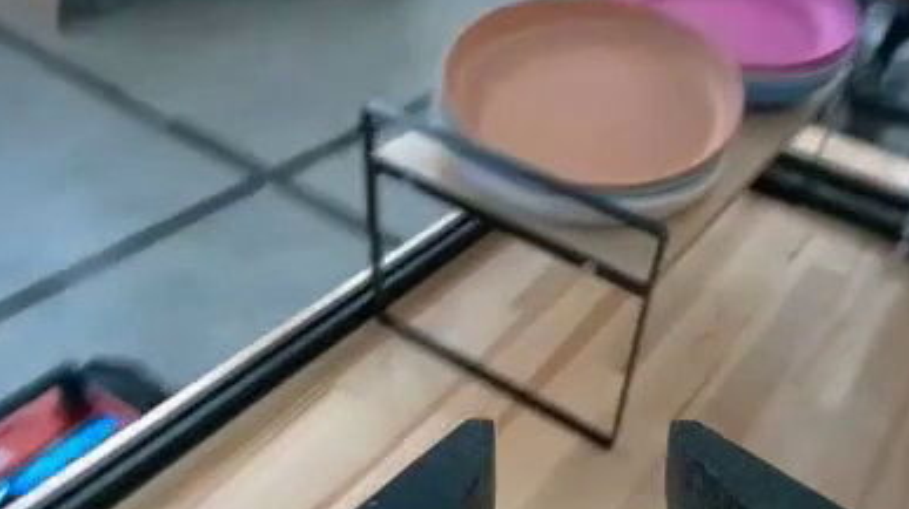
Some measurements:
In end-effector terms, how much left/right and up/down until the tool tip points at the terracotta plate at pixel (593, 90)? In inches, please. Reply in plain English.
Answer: Lining the jaws up with the terracotta plate at pixel (593, 90) requires a translation of 1.3 in to the right and 1.2 in up.
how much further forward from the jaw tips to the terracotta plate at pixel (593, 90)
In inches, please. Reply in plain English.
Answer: To be level with the terracotta plate at pixel (593, 90), the gripper must still advance 16.3 in.
